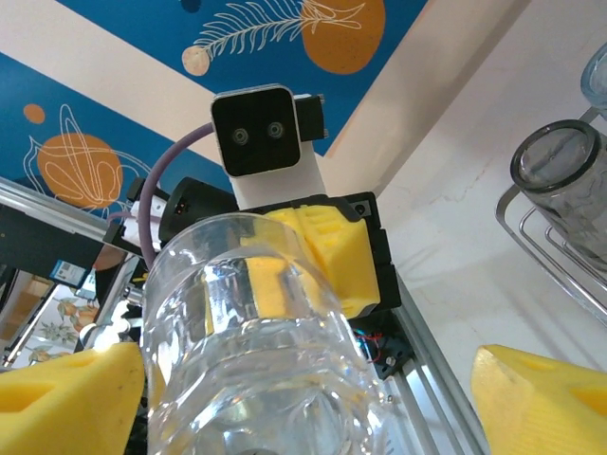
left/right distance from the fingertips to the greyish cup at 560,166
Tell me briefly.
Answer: Roughly 180 mm right for the greyish cup at 560,166.
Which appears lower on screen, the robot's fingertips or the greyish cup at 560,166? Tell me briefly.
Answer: In the image, the robot's fingertips appear lower than the greyish cup at 560,166.
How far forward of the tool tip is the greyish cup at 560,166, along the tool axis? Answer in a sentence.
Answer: I'd say 187 mm.
